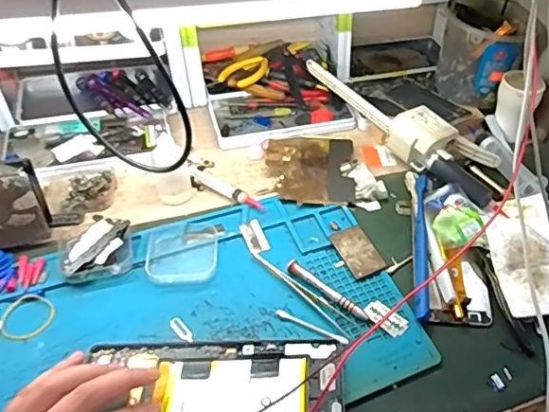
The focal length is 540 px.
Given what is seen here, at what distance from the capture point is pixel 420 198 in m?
0.58

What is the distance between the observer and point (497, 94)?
2.189 ft

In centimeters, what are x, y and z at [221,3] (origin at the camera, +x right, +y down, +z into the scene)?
(-4.0, -16.5, 45.0)

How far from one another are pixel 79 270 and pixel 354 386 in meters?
0.27

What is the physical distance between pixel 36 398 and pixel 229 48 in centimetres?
53.6

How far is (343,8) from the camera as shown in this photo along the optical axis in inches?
18.87

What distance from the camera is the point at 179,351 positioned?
0.48 m

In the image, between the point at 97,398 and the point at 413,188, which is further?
the point at 413,188

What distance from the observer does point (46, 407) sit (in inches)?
16.09

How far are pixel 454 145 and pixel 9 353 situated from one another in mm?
490

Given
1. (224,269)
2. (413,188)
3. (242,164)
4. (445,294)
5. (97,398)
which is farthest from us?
(242,164)

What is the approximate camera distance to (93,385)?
41.4cm

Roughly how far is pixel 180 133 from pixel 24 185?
227 mm

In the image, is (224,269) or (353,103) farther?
(353,103)

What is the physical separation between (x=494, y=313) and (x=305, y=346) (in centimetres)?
18.2

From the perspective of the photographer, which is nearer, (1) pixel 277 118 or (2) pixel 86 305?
(2) pixel 86 305

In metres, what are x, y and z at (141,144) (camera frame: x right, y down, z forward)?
(-0.156, -0.076, 0.699)

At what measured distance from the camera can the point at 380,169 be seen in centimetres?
64.6

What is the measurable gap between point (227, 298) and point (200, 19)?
0.25 m

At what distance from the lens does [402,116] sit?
62.7 centimetres

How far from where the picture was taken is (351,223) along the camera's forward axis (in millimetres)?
580

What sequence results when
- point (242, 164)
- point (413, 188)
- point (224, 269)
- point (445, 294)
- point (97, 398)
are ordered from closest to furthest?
point (97, 398), point (445, 294), point (224, 269), point (413, 188), point (242, 164)

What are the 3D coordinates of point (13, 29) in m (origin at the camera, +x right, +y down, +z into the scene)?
(-0.269, -0.188, 0.630)
